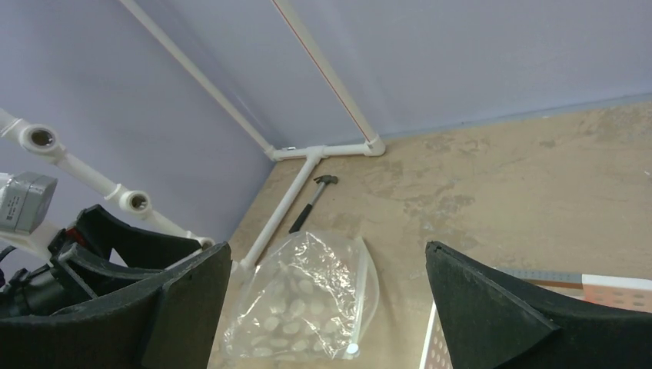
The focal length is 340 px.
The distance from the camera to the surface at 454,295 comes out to 112 mm.
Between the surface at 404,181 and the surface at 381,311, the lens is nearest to the surface at 381,311.
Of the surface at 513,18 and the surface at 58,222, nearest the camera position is the surface at 513,18.
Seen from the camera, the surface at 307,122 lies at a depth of 916 mm.
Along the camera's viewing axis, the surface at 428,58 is 628 mm out.
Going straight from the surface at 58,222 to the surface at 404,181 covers 675 mm.
